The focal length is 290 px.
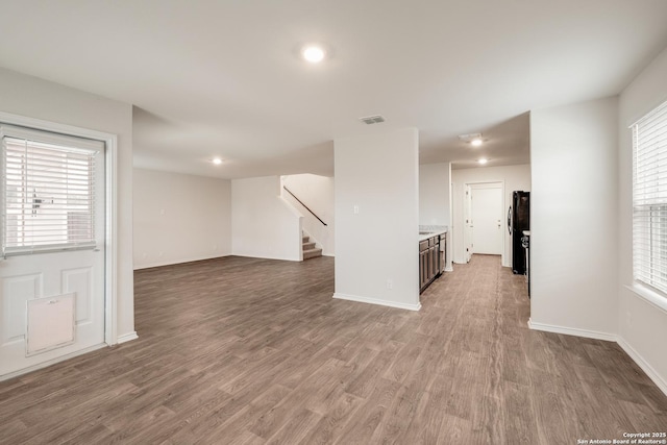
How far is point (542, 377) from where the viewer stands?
2346 millimetres

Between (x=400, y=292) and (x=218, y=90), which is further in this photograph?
(x=400, y=292)

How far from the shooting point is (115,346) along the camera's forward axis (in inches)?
116

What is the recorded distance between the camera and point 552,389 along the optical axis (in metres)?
2.19

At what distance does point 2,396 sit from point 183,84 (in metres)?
2.84

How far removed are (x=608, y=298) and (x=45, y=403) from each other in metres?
5.08

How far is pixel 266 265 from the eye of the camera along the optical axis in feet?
25.5

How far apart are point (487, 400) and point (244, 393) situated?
5.80ft

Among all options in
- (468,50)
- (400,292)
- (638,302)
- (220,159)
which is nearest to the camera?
(468,50)

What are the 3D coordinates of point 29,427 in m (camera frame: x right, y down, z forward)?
(-1.92, 1.30, 1.83)

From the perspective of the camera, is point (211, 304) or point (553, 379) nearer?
point (553, 379)

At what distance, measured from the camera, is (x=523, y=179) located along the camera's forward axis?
7.08m

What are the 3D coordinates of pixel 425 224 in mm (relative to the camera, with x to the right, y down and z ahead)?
(2305, 52, 7207)

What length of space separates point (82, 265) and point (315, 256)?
261 inches

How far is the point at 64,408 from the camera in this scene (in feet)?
6.64

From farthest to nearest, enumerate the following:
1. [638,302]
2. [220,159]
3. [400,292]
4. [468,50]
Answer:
[220,159]
[400,292]
[638,302]
[468,50]

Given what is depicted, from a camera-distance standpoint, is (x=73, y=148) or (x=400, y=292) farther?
(x=400, y=292)

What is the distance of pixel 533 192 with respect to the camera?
3352 millimetres

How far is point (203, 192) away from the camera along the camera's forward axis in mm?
8797

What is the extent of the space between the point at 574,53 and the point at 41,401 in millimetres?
4710

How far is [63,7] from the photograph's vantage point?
5.52 feet

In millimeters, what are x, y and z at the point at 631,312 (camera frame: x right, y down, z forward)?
(2790, 841, 2705)

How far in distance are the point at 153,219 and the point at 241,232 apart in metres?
2.60
